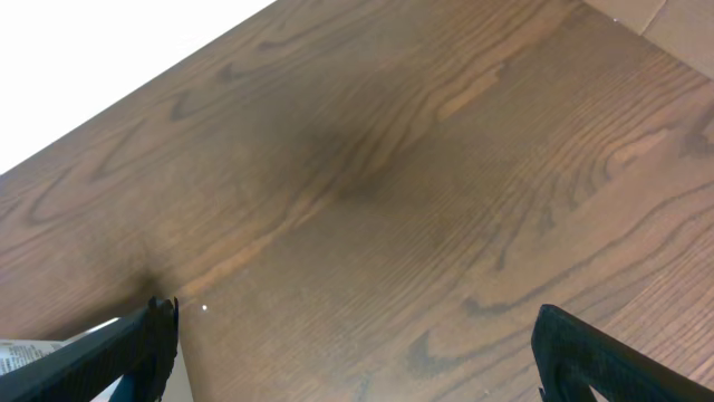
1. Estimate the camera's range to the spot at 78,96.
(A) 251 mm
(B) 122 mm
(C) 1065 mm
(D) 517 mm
D
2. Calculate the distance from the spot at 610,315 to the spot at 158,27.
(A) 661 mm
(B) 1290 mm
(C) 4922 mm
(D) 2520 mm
A
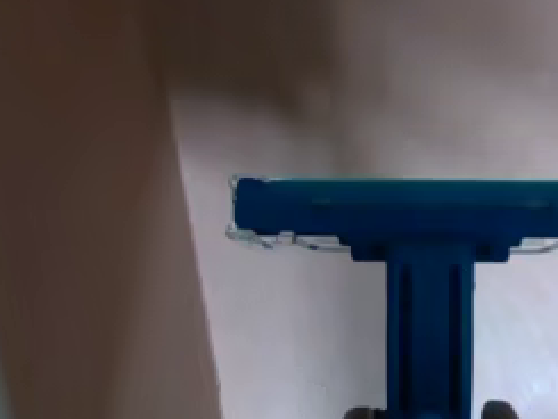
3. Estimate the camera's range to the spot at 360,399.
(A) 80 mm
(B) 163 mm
B
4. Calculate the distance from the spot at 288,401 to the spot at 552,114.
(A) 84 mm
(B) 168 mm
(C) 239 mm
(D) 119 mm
A
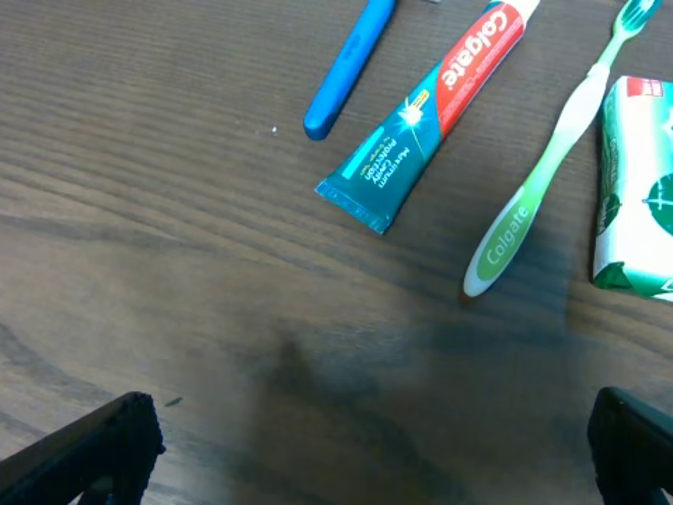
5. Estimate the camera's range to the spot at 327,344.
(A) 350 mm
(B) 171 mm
B
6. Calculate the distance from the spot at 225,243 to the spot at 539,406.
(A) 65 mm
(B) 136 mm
B
